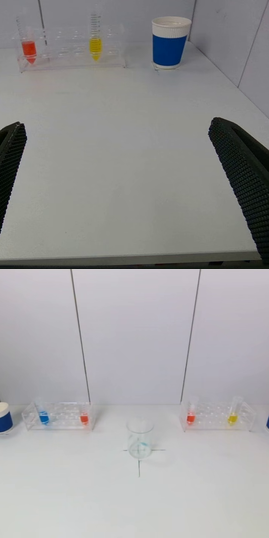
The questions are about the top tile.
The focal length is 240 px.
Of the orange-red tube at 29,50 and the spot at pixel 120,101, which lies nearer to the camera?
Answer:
the spot at pixel 120,101
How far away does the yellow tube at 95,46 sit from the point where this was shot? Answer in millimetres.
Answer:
513 mm
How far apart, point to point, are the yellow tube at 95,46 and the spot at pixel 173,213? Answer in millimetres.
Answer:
392 mm
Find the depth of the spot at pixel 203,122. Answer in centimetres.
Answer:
38.6 cm
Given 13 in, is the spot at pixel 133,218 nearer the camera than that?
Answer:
yep
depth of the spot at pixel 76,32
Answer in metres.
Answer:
0.643 m
